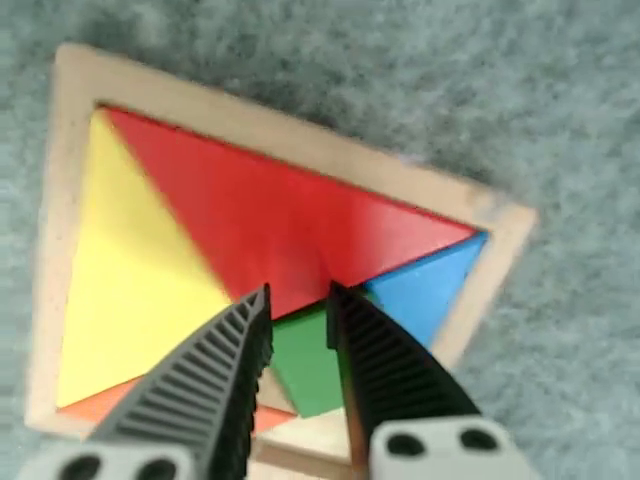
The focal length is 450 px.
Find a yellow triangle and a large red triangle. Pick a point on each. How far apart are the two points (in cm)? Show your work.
Yellow triangle: at (143, 290), depth ≈ 12.9 cm
Large red triangle: at (278, 224), depth ≈ 12.0 cm
Difference across the image ≈ 4.3 cm
Depth difference = 12.9 - 12.0 = 0.9 cm
Straight-line distance = sqrt(difference across the image^2 + depth difference^2) = sqrt(4.3^2 + 0.9^2) = 4.4 cm
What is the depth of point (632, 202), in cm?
12.7
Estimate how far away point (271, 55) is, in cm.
11.2
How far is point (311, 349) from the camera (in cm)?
13.4
